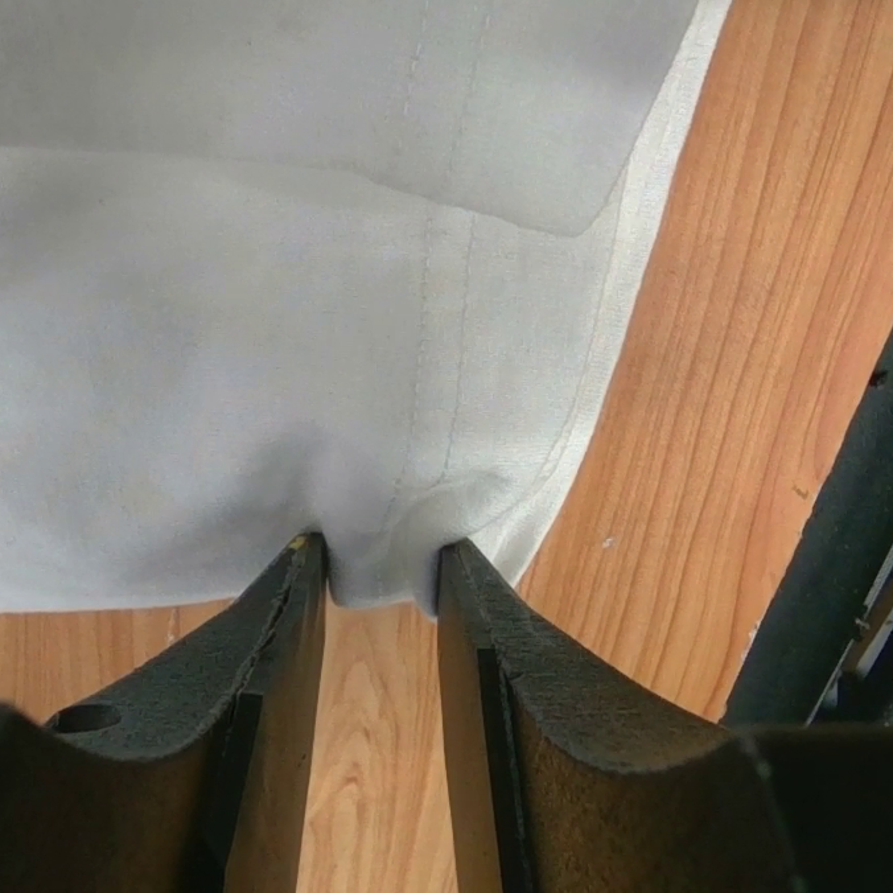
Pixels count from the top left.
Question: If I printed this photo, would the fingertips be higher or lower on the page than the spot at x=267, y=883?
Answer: Higher

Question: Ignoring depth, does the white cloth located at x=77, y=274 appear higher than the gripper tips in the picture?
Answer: Yes

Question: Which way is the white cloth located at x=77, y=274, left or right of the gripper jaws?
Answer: Left

